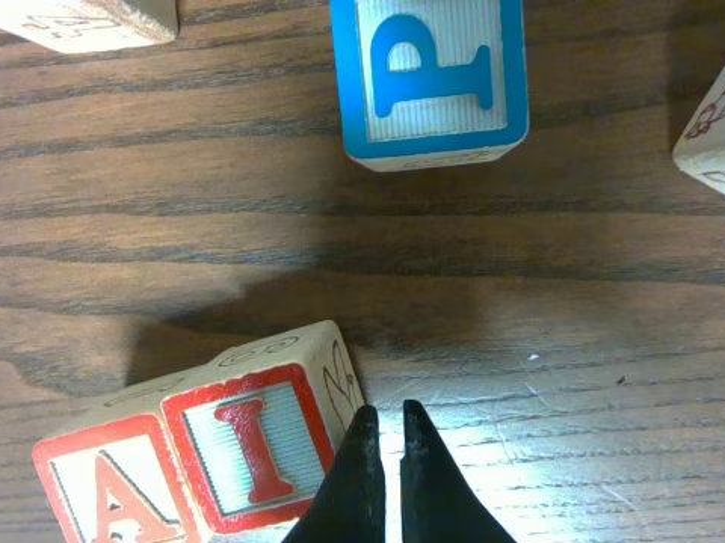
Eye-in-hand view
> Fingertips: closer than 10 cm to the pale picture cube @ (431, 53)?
Yes
